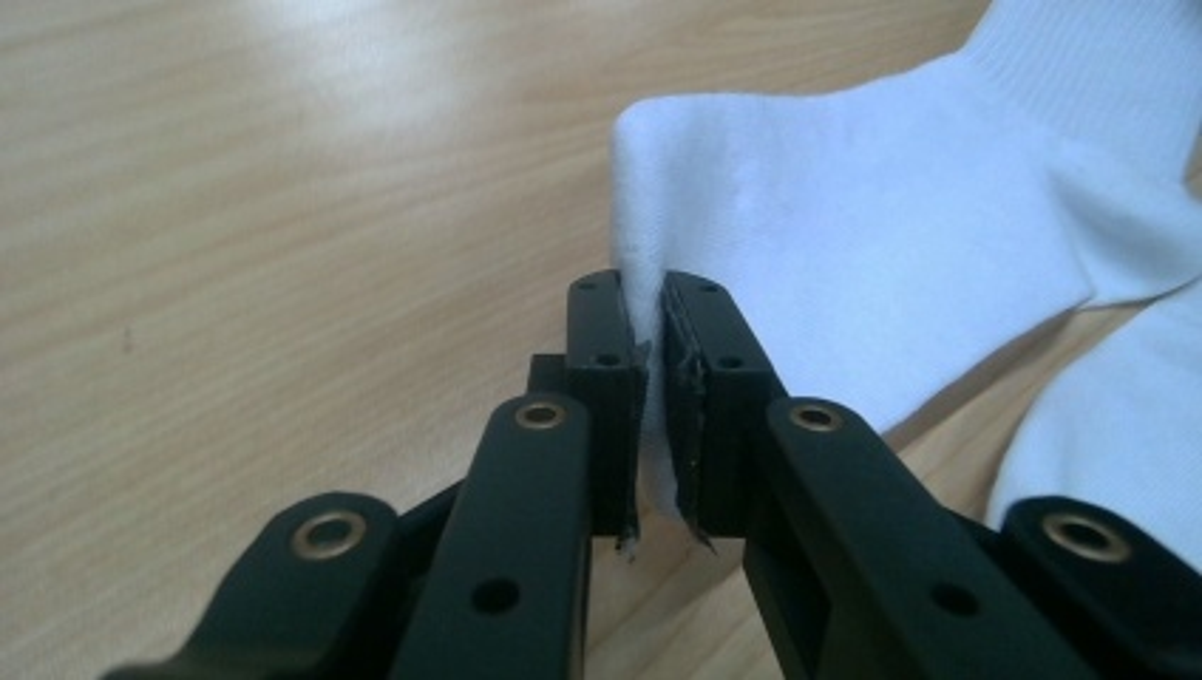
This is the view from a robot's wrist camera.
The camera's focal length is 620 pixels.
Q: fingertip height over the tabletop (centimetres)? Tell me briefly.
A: The fingertips are 2.7 cm off the tabletop.
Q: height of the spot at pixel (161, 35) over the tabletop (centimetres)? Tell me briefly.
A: Relative to the tabletop, the height of the spot at pixel (161, 35) is 0.0 cm.
